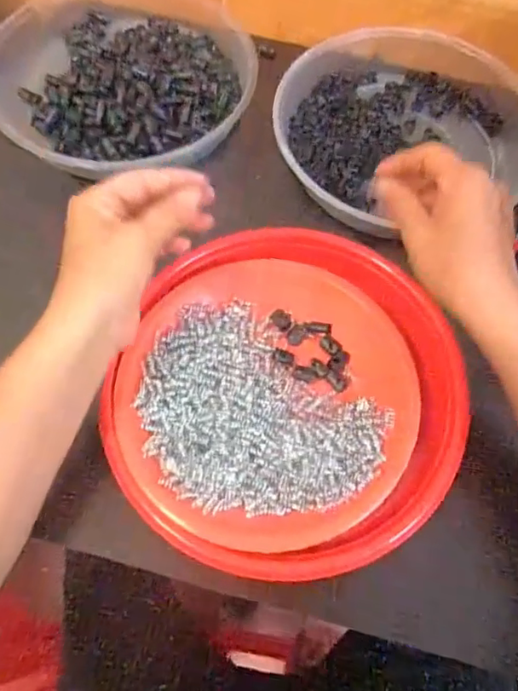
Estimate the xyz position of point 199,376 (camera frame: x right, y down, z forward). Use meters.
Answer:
(-0.040, 0.021, 0.371)

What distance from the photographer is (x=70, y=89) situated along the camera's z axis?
1.606 feet

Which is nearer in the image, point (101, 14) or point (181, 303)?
point (181, 303)

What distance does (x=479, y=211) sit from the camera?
30.8 centimetres

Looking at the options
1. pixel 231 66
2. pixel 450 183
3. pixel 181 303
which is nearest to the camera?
pixel 450 183

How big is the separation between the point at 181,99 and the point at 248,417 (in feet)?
0.972

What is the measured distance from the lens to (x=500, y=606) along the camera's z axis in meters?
0.346

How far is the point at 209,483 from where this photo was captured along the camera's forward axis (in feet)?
1.125

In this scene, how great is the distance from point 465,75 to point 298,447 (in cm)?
39.2

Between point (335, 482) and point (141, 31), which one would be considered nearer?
point (335, 482)

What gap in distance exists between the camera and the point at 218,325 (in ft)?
1.292

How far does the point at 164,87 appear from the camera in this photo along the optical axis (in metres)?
0.473

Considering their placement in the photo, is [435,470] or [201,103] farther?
[201,103]

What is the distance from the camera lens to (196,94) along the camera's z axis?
0.486m

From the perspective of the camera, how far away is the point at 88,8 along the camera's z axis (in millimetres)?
564

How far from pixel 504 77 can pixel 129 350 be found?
0.412 metres

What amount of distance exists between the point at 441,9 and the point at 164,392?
0.451 metres

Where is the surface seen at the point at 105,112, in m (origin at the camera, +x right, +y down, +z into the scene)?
(-0.131, -0.199, 0.465)

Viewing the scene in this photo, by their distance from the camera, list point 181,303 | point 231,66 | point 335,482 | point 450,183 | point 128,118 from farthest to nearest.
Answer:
1. point 231,66
2. point 128,118
3. point 181,303
4. point 335,482
5. point 450,183

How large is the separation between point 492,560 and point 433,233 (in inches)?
8.64

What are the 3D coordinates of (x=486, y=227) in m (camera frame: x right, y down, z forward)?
(0.133, -0.069, 0.309)

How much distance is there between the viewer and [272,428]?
1.178 ft

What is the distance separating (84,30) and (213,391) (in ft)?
1.364
